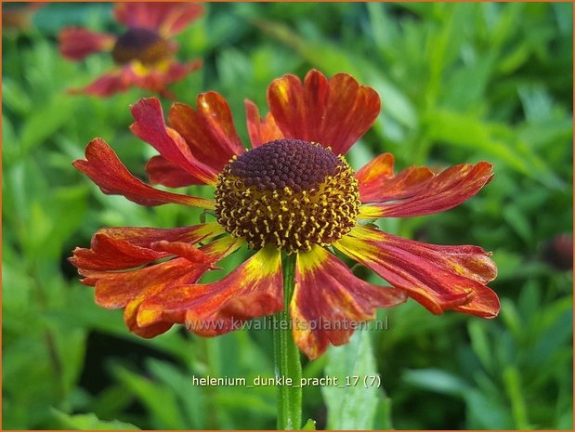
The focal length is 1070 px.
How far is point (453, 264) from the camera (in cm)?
14.9
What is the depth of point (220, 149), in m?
0.169
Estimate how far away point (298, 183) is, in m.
0.154
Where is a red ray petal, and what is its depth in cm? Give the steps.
Pixel: (427, 270)
Opposite edges: (342, 239), (498, 300)
Size in the image = √((498 - 342)² + (300 - 239)²) = 168 px
Physical size ≈ 2.3 cm
Depth = focal length × physical size / size in the image = 1070 × 2.3 / 168 = 14.6 cm
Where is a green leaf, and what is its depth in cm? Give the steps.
Pixel: (352, 385)
Opposite edges: (349, 428), (356, 332)
Size in the image = √((356 - 349)² + (428 - 332)²) = 96 px
Physical size ≈ 1.4 cm
Depth = focal length × physical size / size in the image = 1070 × 1.4 / 96 = 15.6 cm
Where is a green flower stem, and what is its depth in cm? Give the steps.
Pixel: (288, 358)
Opposite edges: (286, 257), (290, 428)
Size in the image = √((290 - 286)² + (428 - 257)²) = 171 px
Physical size ≈ 2.2 cm
Depth = focal length × physical size / size in the image = 1070 × 2.2 / 171 = 13.8 cm
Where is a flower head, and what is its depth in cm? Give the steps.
Pixel: (279, 219)
Opposite edges: (74, 163), (487, 253)
Size in the image = √((487 - 74)² + (253 - 163)²) = 423 px
Physical size ≈ 6.0 cm
Depth = focal length × physical size / size in the image = 1070 × 6.0 / 423 = 15.2 cm
